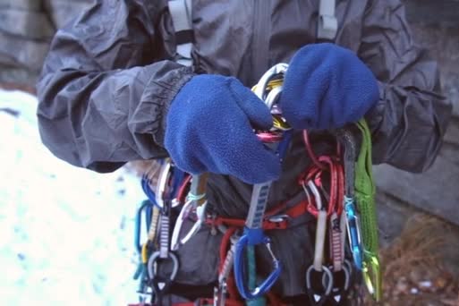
Query: Find the distance between point (x=348, y=88) and the camera.
Result: 104.3 cm.
Query: Find the distance between the blue carabiner seen at (x=353, y=233) and the camera.
Result: 107.7 cm.
Query: Find the distance between the quickdraw seen at (x=261, y=199) and the camera.
Result: 114.6 cm.
